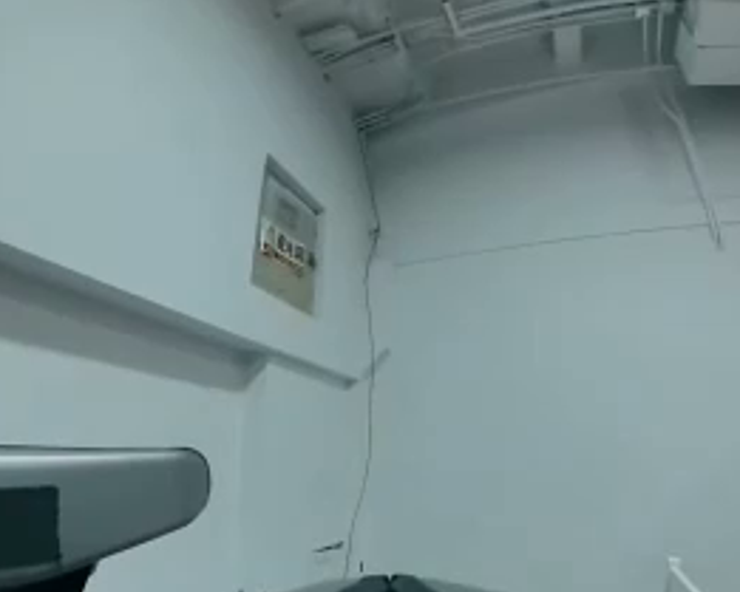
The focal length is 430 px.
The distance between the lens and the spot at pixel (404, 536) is 171.2 centimetres.
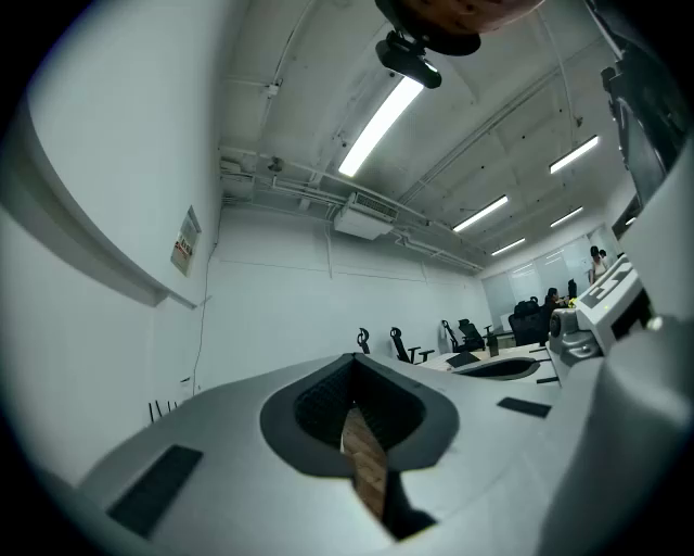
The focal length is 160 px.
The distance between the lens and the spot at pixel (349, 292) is 250.3 centimetres.
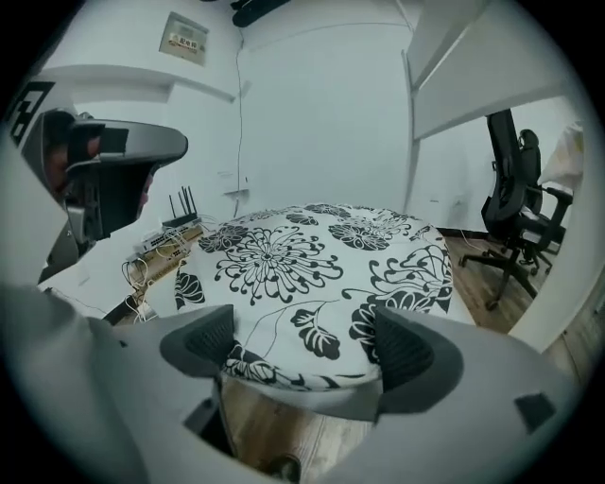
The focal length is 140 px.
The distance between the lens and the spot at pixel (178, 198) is 78.6 centimetres.
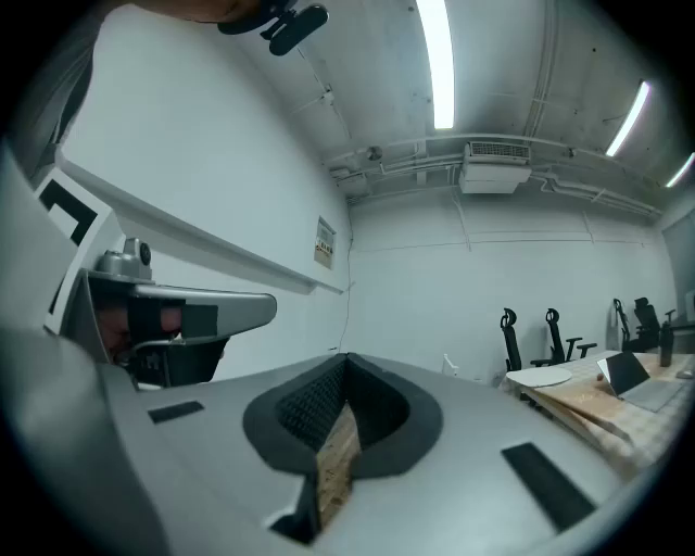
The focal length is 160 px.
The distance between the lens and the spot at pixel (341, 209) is 224.3 centimetres.
